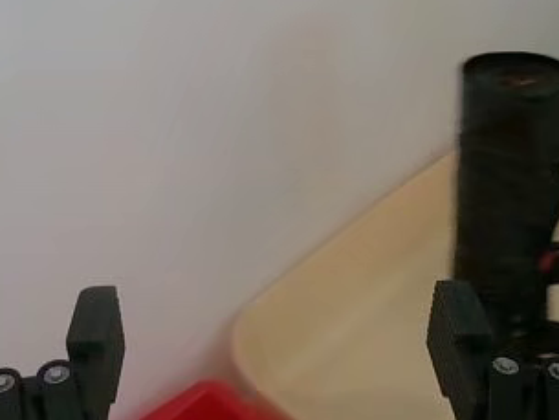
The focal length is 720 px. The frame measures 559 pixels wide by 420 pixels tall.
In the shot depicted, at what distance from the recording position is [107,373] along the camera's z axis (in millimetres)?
160

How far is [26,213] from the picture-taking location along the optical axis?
0.353 metres

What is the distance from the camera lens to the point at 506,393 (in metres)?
0.149

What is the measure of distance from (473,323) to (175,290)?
0.316 meters

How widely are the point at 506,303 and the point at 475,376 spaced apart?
0.207 meters

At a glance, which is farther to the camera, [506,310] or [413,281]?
[413,281]

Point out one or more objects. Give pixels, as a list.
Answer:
- bag (514,169)

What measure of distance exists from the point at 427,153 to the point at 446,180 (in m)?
0.029

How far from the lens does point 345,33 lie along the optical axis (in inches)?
19.85

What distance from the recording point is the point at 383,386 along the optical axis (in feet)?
1.839

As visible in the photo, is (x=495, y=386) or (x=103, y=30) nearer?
(x=495, y=386)

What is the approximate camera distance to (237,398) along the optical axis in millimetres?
460

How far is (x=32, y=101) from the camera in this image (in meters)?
0.337

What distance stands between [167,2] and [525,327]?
245 mm

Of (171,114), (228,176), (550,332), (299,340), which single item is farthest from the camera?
(299,340)

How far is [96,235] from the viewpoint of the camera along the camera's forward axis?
393 millimetres

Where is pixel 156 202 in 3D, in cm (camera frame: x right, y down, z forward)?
(-7.2, -0.4, 42.3)

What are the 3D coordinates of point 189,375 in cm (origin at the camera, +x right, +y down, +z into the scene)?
(-6.2, 11.5, 49.5)
